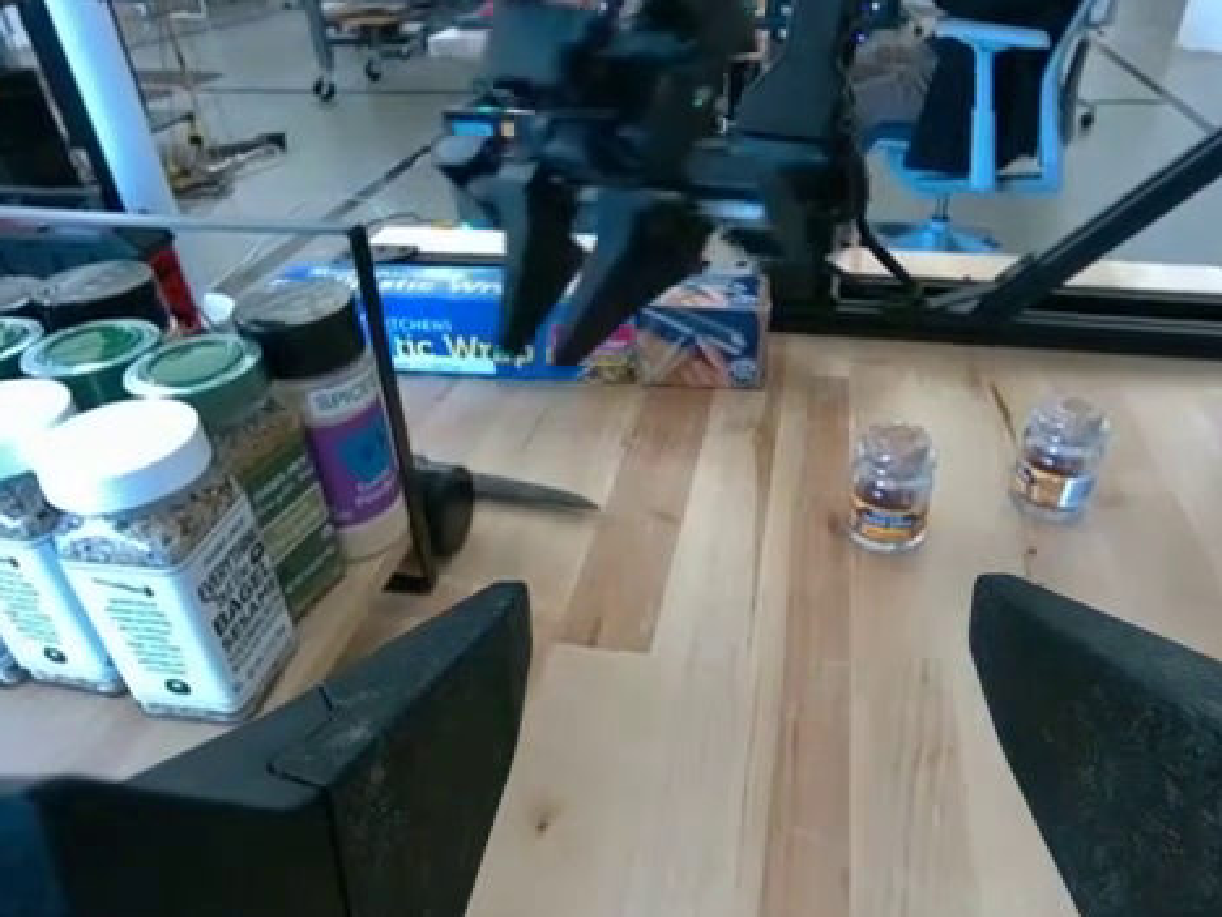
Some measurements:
Input: How wide should I open the fingers to get around the dark lid seen at [298, 317]?
Output: 3.5 cm
Input: Could you estimate how far the dark-lidded spice jar seen at [204, 369] is from the camera?
Output: 28.3 cm
Input: Checking: how far is the dark lid seen at [298, 317] from the dark-lidded spice jar seen at [204, 369]?
Output: 3.7 cm
